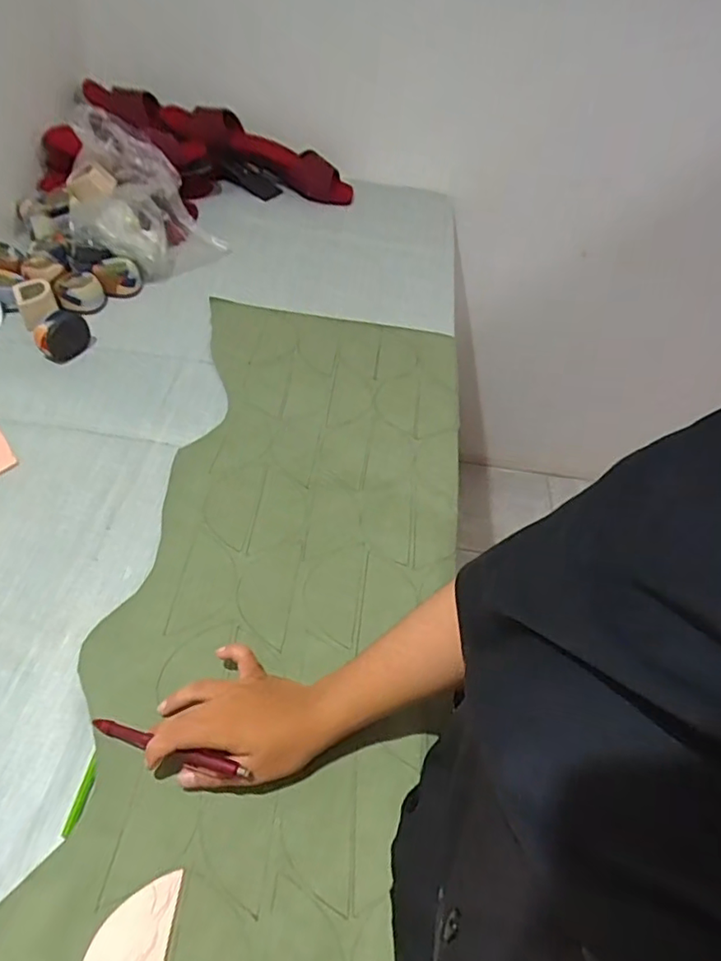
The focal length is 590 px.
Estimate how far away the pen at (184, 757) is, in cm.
45.4
